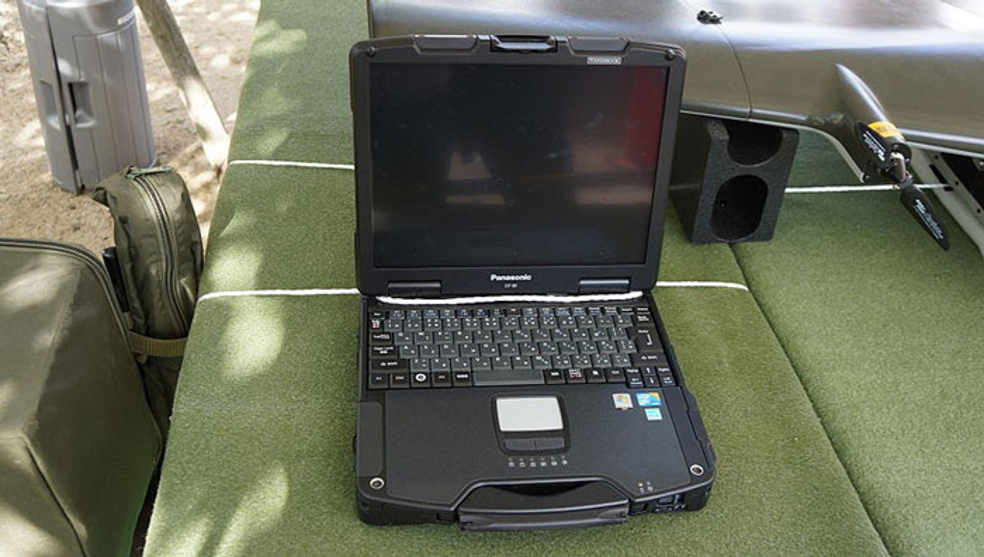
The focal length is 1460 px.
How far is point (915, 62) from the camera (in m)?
1.493
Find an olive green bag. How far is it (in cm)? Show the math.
Position in the image: (155, 270)
Endpoints: (146, 169), (166, 436)
Apparent size = √((166 − 146)² + (436 − 169)²) = 268 px
True size ≈ 28.4 cm
Depth = focal length × true size / apparent size = 1460 × 28.4 / 268 = 154.7 cm
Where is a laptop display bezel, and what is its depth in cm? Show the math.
Position in the image: (485, 273)
Endpoints: (356, 166), (668, 169)
Apparent size = √((668 − 356)² + (169 − 166)²) = 312 px
True size ≈ 28.3 cm
Depth = focal length × true size / apparent size = 1460 × 28.3 / 312 = 132.4 cm
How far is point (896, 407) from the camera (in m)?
1.365
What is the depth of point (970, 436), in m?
1.338
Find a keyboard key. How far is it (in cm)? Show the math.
Position in the image: (508, 377)
Endpoints: (471, 379), (543, 379)
Apparent size = 543 − 471 = 72 px
True size ≈ 6.4 cm
Depth = focal length × true size / apparent size = 1460 × 6.4 / 72 = 129.8 cm
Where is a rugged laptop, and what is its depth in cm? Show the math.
Position in the image: (516, 284)
Endpoints: (499, 35), (533, 525)
Apparent size = √((533 − 499)² + (525 − 35)²) = 491 px
True size ≈ 44.1 cm
Depth = focal length × true size / apparent size = 1460 × 44.1 / 491 = 131.1 cm
